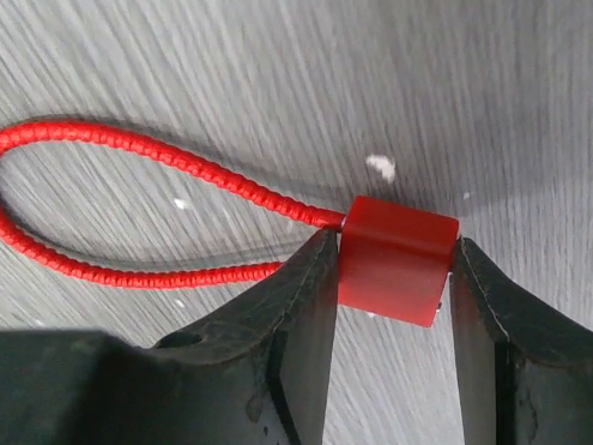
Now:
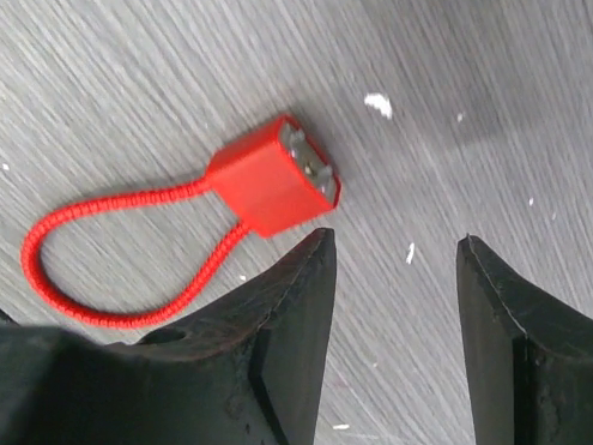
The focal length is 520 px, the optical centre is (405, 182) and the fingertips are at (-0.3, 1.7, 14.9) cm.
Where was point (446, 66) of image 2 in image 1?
[468, 145]
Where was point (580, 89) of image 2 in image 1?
out of view
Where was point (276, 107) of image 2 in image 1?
[260, 146]
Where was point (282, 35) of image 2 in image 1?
[287, 73]
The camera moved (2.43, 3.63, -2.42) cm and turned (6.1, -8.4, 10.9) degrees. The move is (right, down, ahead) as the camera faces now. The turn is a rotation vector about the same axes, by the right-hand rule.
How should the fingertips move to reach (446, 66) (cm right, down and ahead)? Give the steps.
Same point in image 1: (468, 145)
Lens distortion: small
Without the rotation = (468, 145) rotated by (-6.1, 8.4, -10.9) degrees = (543, 181)
Parallax in y = 181 - 66 = 115 px
Pixels from centre = 181 - 182 = -1 px
Depth = (focal length × move down - pixels from centre × move ahead) / parallax = (520 × 3.63 - (-1) × (-2.42)) / 115 = (1887.6 - 2.42) / 115 = 1885.18 / 115 = 16.4 cm
Right of the camera = (x - centre x) × depth / focal length = (446 - 405) × 16.4 / 520 = 1.3 cm
Down from the camera = (y - centre y) × depth / focal length = (66 - 182) × 16.4 / 520 = -3.7 cm
Offset = (right, down, depth) - fingertips = (1.3, -3.7, 16.4) - (-0.3, 1.7, 14.9) = (1.6, -5.4, 1.5) cm
Would closing now pinch that exact spot? no
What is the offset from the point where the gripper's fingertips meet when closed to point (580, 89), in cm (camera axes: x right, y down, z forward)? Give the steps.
Same point in image 1: out of view, so can't triangulate
Depth ≈ 17.0 cm
Right of the camera = (x - centre x) × depth / focal length = (580 - 405) × 17.0 / 520 = 5.7 cm
Down from the camera = (y - centre y) × depth / focal length = (89 - 182) × 17.0 / 520 = -3.0 cm
Offset = (right, down, depth) - fingertips = (5.7, -3.0, 17.0) - (-0.3, 1.7, 14.9) = (6.0, -4.7, 2.1) cm
Would closing now pinch that exact spot? no
